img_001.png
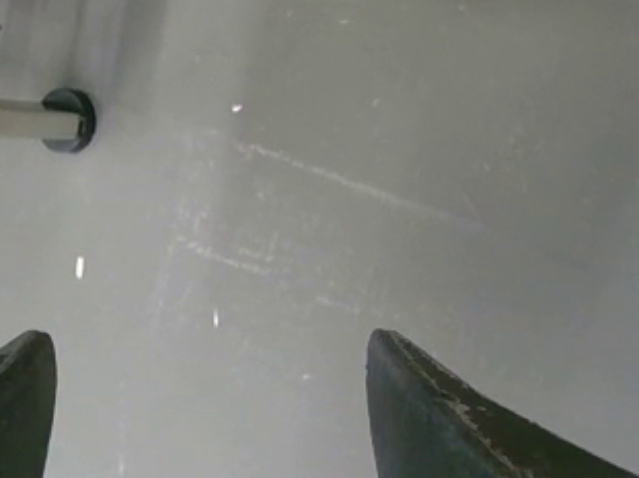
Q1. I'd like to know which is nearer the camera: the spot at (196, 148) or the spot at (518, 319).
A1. the spot at (518, 319)

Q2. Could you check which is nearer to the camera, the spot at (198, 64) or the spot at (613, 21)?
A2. the spot at (613, 21)

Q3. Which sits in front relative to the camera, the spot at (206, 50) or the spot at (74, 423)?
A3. the spot at (206, 50)

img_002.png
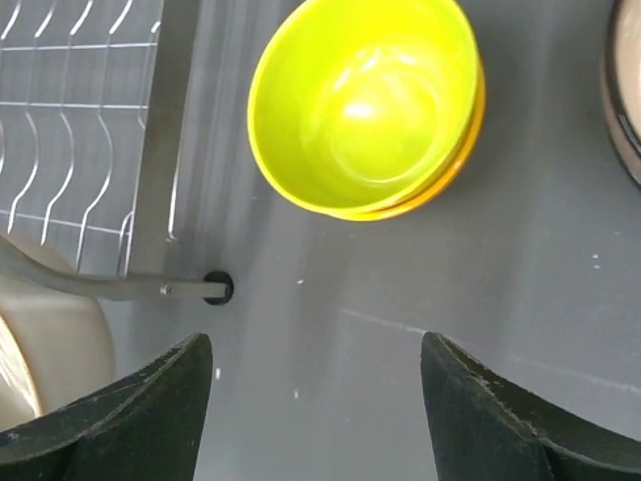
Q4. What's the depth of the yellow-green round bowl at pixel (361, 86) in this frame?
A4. 28.8 centimeters

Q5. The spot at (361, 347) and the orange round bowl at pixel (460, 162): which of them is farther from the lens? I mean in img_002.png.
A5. the spot at (361, 347)

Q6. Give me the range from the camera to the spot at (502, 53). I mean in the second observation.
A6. 28.7 centimeters

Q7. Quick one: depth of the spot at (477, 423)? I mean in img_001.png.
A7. 10.1 centimeters

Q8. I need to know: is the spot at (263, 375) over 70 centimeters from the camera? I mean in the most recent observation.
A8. no

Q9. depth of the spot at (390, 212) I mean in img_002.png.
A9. 25.1 centimeters

